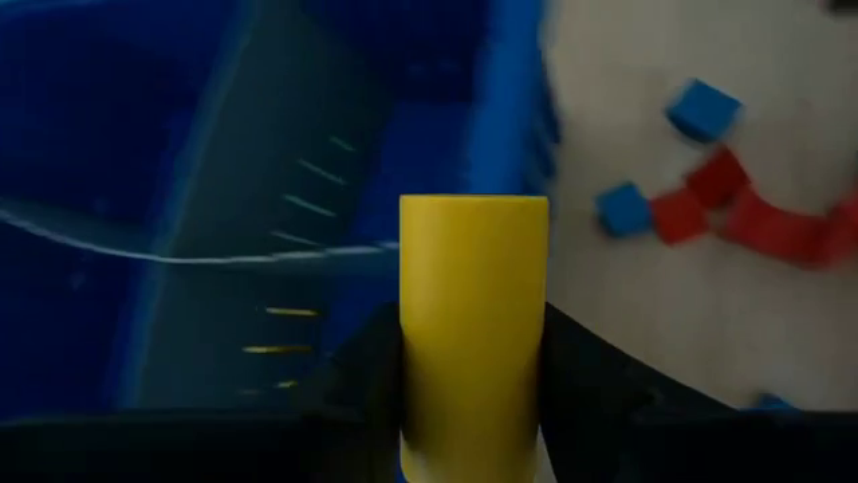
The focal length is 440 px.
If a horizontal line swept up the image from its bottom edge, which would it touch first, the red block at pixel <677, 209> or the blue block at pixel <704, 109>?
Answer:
The red block.
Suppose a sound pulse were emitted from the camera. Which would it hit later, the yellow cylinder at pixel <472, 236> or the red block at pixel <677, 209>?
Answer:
The red block.
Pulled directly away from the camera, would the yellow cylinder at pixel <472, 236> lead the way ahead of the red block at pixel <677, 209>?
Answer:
No.
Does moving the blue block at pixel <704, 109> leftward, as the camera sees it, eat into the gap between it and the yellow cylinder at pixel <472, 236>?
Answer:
Yes.
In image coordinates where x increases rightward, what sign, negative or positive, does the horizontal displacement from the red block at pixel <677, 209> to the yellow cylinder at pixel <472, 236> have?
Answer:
Negative.
